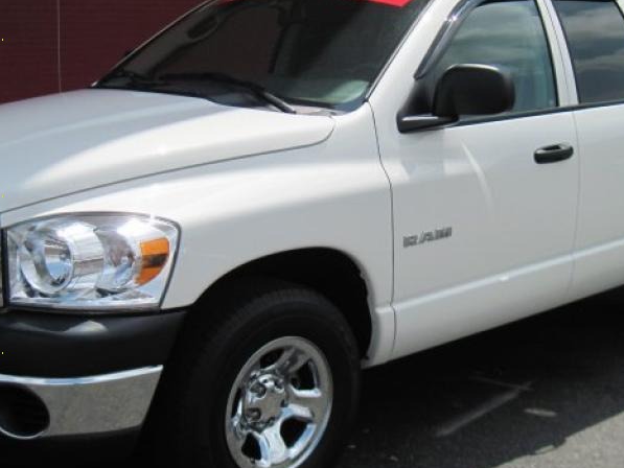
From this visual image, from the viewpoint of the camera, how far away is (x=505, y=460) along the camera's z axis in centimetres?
419

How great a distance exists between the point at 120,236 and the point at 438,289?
1.42 metres

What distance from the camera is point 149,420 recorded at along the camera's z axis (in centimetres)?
338

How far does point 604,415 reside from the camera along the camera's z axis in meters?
4.69

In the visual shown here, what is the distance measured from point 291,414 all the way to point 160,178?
951 mm

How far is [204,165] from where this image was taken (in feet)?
11.3

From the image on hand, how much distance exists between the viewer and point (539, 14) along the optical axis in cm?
475

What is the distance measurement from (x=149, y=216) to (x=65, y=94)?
5.56 feet

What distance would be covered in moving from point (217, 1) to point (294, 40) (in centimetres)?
84

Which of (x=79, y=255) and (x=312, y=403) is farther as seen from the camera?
(x=312, y=403)

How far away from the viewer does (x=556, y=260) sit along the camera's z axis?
4.60 m

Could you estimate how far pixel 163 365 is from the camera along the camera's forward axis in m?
3.23

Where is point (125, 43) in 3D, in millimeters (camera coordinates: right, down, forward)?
(-2312, -2371, 13271)

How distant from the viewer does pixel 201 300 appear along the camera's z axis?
3421 mm

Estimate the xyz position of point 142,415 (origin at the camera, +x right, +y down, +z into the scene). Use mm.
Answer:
(-511, 547, 3225)

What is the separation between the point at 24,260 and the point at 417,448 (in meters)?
1.89

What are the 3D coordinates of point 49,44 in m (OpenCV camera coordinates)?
(-3.08, -2.22, 12.53)

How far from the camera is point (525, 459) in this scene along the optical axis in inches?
165

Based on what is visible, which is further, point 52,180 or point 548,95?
point 548,95

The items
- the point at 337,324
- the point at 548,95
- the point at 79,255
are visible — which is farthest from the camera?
the point at 548,95

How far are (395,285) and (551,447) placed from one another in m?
1.03

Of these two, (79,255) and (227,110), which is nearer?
(79,255)

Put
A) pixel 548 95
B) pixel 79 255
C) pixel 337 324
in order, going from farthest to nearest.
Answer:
pixel 548 95
pixel 337 324
pixel 79 255
